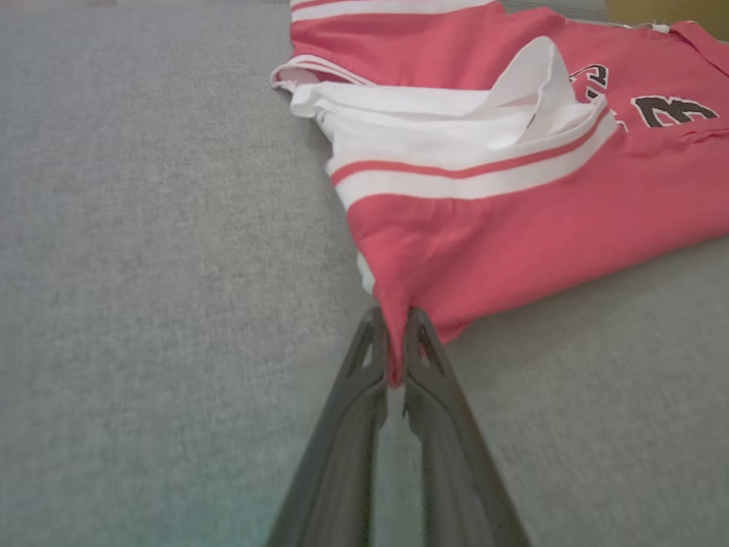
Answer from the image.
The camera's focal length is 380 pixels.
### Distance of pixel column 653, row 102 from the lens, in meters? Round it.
0.23

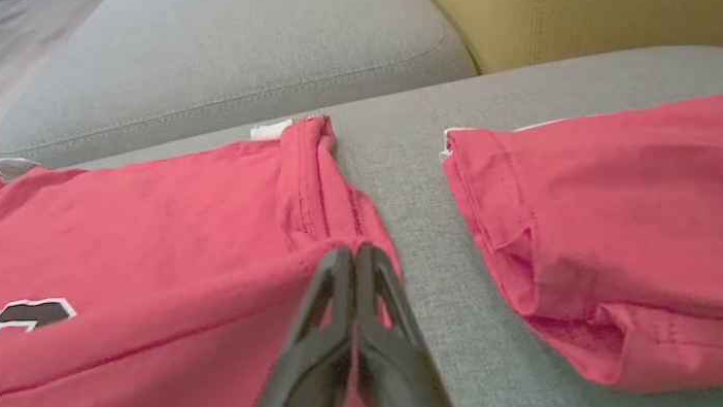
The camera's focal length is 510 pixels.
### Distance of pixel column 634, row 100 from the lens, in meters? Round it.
0.32

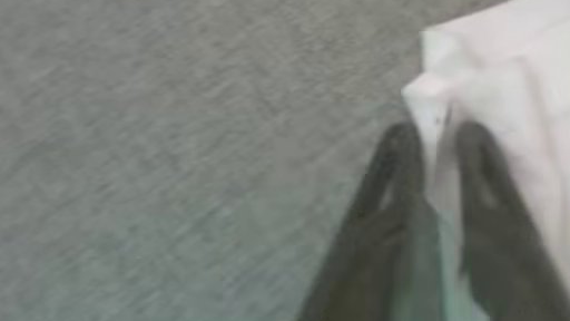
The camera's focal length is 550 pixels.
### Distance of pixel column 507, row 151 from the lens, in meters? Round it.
0.09

